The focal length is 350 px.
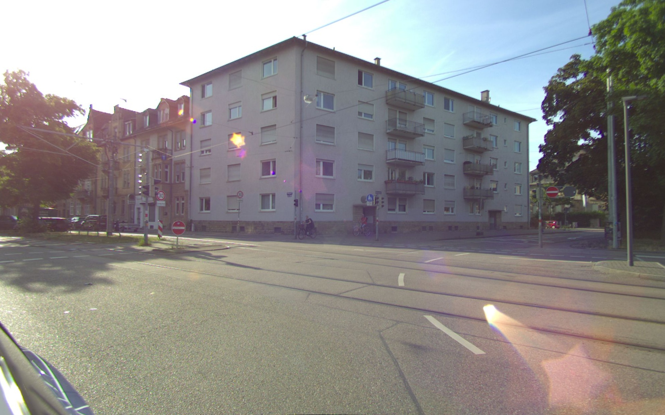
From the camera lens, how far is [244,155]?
3171 centimetres

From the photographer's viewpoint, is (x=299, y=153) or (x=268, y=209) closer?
(x=299, y=153)

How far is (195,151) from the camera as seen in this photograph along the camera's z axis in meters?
36.2

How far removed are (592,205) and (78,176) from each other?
85.0 metres

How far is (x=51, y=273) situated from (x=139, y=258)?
342 centimetres

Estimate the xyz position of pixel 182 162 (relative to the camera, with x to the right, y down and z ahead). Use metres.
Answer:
(-15.89, -4.68, 37.77)

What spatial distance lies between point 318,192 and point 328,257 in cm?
1705

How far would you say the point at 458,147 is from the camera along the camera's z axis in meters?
40.3

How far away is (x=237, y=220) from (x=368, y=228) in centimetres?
1241

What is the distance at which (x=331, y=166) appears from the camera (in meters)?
31.4

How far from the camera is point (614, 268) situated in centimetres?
889

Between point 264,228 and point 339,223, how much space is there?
21.5 feet

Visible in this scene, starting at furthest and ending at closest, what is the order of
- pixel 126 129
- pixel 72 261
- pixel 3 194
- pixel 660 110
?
pixel 126 129, pixel 3 194, pixel 660 110, pixel 72 261

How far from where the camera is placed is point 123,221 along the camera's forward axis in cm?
4544

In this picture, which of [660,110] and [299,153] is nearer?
[660,110]

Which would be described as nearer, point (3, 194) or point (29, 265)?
point (29, 265)

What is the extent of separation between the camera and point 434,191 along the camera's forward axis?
37.6 meters

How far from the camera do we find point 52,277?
26.6 feet

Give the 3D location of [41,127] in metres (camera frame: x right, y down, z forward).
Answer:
(-22.77, -6.14, 27.53)

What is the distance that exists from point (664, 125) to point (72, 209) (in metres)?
69.6

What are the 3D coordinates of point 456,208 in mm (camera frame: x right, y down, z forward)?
(14855, 225, 39703)

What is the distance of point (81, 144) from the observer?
29558 mm

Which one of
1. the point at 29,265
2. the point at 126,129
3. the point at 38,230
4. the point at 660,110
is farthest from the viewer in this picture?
the point at 126,129
